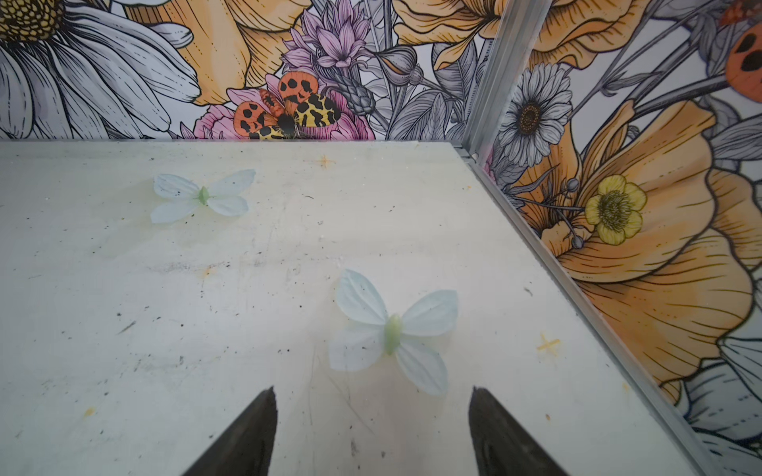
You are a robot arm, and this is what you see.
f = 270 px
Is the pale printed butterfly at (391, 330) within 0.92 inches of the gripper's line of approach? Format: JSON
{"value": false}
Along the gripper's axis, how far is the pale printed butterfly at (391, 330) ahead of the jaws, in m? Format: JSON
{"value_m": 0.096}
